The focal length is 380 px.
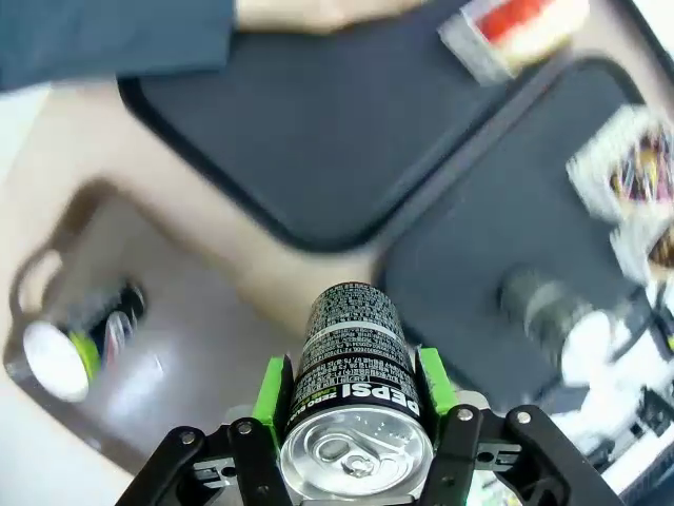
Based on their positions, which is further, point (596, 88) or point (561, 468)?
point (596, 88)

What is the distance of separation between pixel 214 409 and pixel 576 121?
1.429 feet

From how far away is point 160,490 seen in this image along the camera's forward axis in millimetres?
75

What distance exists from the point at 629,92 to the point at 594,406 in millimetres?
599

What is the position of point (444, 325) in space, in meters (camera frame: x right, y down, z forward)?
(0.097, 0.060, 0.330)

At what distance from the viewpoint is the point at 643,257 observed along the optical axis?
0.272 m

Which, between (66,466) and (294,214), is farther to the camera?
(66,466)

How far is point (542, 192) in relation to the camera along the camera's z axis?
0.298 m

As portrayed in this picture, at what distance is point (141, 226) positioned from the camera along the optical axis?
0.931ft

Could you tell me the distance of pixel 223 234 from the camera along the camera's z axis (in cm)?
29.3

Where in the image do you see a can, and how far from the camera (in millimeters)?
[352, 381], 107 millimeters

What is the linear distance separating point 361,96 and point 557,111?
0.174m

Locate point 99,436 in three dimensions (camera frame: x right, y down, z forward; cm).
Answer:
(-27.2, 20.5, 34.5)

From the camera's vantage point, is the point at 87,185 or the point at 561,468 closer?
the point at 561,468

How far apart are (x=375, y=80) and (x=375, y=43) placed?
0.030 metres

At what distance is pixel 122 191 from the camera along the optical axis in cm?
27.5

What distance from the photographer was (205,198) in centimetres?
28.3

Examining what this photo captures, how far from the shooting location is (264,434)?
0.313 ft
